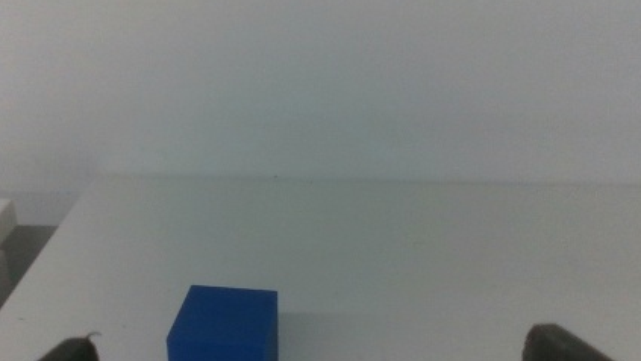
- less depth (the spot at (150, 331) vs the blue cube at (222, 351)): the blue cube at (222, 351)
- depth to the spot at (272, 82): 61.2 cm
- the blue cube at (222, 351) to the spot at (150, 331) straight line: 10.8 cm
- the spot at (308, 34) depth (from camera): 59.4 cm
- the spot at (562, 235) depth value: 55.6 cm
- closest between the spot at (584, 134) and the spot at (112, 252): the spot at (112, 252)
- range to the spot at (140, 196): 60.9 cm
